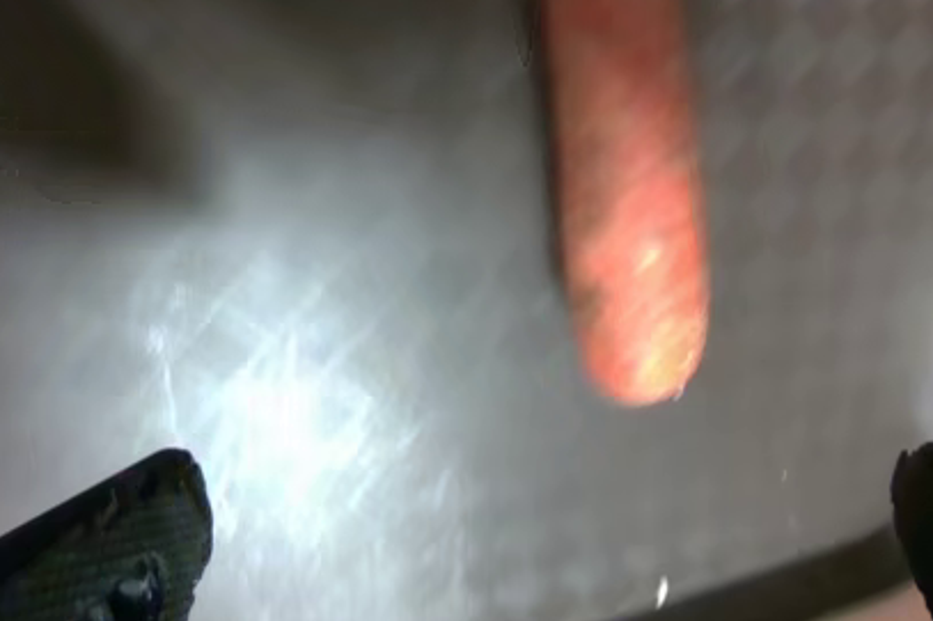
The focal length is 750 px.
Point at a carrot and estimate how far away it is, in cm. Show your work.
Position in the image: (629, 191)
Endpoints: (552, 110), (689, 96)
Apparent size = √((689 − 552)² + (110 − 96)²) = 138 px
Actual size ≈ 2.5 cm
Depth = focal length × actual size / apparent size = 750 × 2.5 / 138 = 13.6 cm
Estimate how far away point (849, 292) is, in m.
0.201
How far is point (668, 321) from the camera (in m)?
0.144
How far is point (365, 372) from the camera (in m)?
0.154
